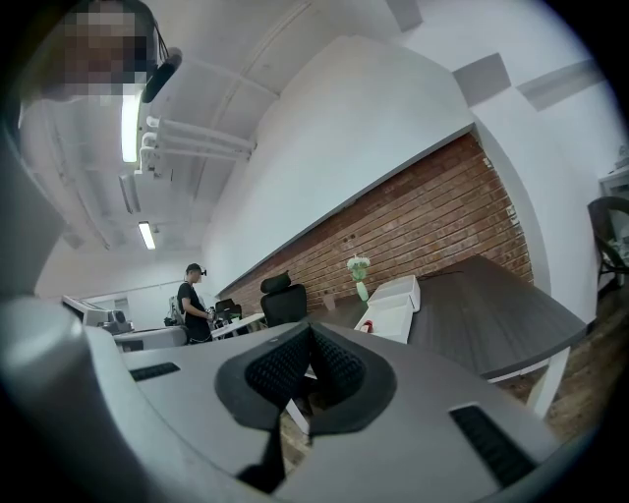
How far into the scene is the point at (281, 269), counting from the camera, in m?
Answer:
It's roughly 1.793 m from the lens.
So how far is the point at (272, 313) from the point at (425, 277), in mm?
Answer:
~1316 mm
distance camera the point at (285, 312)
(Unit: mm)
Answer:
Somewhere near 1311 mm.
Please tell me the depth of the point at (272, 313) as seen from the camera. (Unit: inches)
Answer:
Depth: 53.8 in.
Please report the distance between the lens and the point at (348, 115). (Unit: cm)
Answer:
Estimated at 86.7 cm.
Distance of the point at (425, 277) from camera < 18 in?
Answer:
nope
